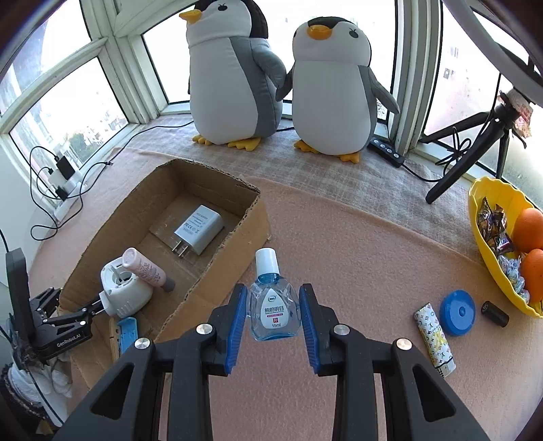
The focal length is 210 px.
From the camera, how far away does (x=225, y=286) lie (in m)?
0.184

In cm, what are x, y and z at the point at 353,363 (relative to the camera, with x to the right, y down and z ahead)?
(2.7, 4.3, 5.7)

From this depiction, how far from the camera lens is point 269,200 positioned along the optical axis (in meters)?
0.260

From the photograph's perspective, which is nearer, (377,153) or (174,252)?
(174,252)

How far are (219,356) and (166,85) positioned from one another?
722mm

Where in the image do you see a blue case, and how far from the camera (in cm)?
(126, 332), 17.4 cm

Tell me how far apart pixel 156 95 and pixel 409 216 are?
2.375 ft

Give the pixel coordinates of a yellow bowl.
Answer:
(475, 217)

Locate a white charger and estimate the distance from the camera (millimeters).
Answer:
(199, 229), 211 millimeters

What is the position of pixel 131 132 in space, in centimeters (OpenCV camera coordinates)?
(-45.7, -33.6, 50.9)

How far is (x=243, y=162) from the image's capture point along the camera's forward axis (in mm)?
314

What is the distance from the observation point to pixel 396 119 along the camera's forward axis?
9.89 inches

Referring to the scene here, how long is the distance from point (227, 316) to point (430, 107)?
0.394 m

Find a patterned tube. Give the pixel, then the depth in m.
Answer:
[434,339], 0.134 m

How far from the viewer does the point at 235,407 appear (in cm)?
14.1

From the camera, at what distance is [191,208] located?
10.41 inches

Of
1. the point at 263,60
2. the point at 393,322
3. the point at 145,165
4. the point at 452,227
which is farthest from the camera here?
the point at 145,165

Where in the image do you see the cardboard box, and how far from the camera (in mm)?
(234, 251), 172 mm

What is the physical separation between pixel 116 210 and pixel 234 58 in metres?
0.264

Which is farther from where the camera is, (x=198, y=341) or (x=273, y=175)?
(x=273, y=175)

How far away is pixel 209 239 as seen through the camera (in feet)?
0.727

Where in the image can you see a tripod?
[475,142]

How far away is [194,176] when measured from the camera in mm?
245
